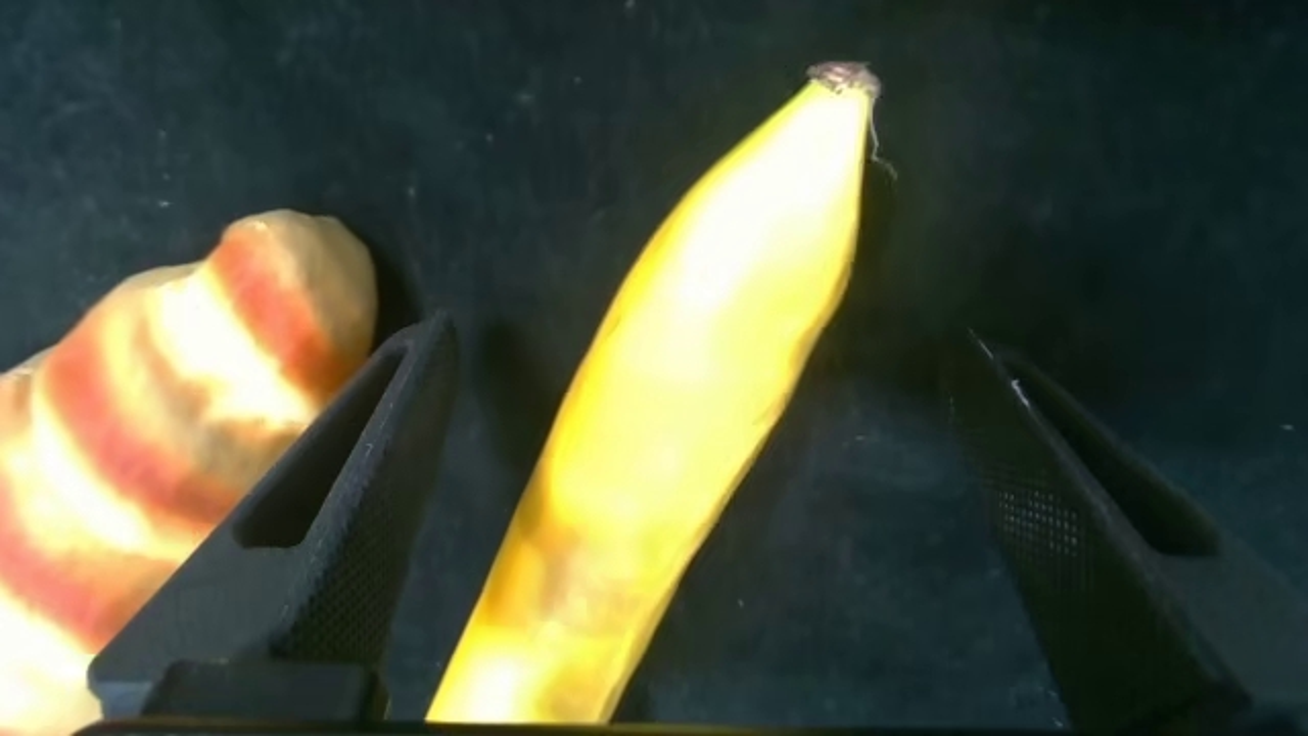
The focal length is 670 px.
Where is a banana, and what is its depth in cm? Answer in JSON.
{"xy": [675, 428], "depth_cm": 10.1}
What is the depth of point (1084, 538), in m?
0.08
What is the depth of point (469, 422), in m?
0.14
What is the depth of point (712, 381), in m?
0.10
